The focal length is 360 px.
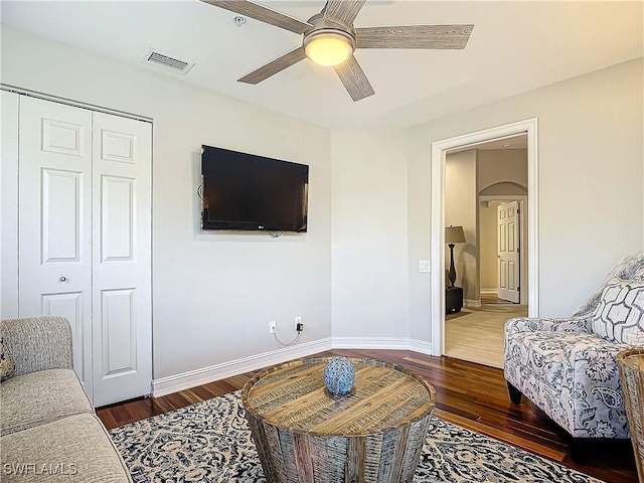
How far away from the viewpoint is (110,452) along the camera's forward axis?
1121mm

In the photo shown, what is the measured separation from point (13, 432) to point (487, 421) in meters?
2.48

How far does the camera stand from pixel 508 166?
22.3ft

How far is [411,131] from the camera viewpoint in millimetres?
4047

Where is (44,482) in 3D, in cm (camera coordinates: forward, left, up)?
(96, 74, -64)

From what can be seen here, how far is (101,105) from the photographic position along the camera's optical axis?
257cm

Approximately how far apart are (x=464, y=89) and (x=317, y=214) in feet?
6.09

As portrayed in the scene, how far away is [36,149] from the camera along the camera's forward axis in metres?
2.32

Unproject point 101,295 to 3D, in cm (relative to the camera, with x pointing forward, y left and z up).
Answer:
(257, 158, -38)

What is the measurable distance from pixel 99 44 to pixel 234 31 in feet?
3.16

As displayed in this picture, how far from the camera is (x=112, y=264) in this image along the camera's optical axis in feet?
8.57

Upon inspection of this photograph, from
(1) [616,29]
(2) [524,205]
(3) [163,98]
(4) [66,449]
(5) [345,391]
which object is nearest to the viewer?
(4) [66,449]

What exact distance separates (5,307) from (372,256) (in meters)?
3.17

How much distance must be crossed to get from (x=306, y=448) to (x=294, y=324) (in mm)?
2477

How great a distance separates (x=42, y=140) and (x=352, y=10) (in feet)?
6.95

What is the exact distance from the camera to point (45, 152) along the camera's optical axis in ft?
7.72

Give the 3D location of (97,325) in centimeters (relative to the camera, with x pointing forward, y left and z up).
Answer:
(255, 159, -59)

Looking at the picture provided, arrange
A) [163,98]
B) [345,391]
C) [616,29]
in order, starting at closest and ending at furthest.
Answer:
[345,391] → [616,29] → [163,98]

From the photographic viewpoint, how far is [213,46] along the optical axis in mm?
2424

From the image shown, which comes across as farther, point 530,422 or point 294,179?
point 294,179

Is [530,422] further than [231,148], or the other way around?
[231,148]

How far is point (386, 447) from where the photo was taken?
129cm

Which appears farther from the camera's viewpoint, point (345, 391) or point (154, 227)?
point (154, 227)
